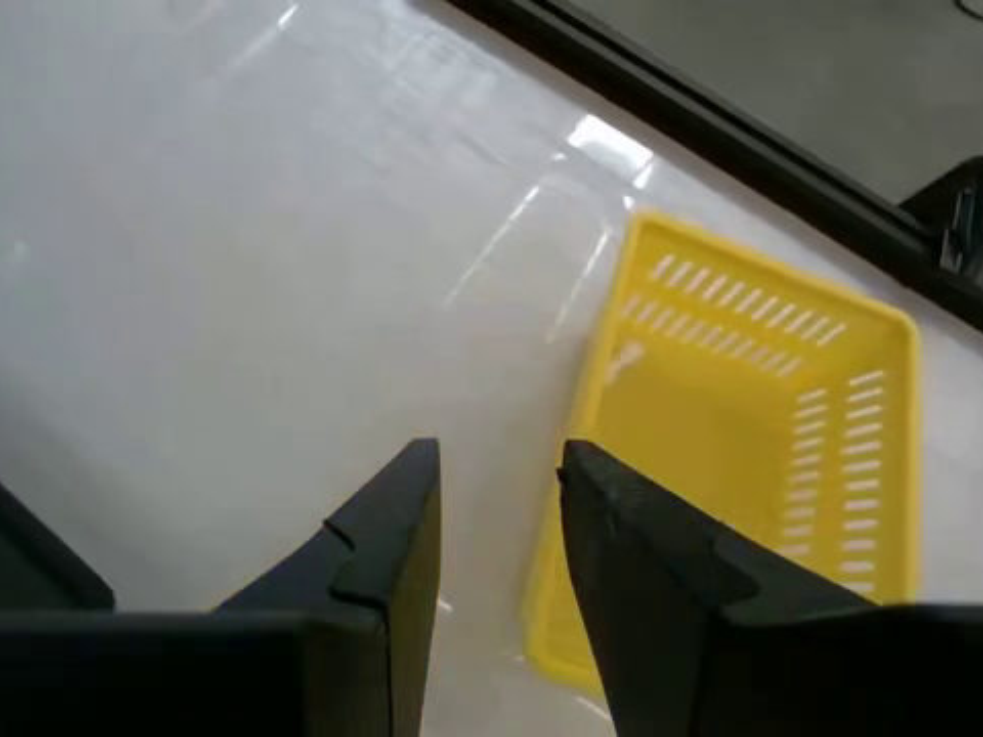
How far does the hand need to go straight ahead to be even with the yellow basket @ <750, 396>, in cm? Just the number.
16
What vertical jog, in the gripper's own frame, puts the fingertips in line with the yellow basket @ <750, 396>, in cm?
down: 5
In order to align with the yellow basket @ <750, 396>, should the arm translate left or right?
right
